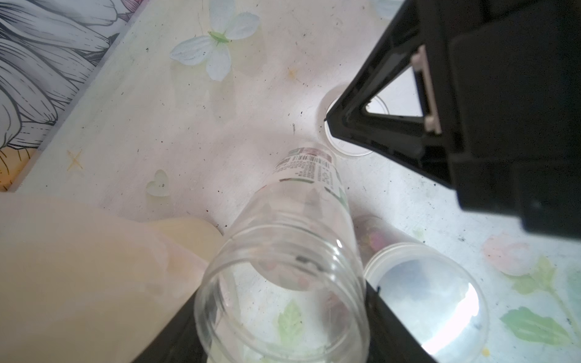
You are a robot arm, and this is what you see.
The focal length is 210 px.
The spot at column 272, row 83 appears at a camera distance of 24 cm.
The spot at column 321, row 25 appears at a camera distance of 24 cm.
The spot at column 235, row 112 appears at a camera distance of 25 cm.
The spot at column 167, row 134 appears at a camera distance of 27 cm.
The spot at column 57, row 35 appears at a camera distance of 25 cm.
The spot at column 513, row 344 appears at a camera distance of 21 cm.
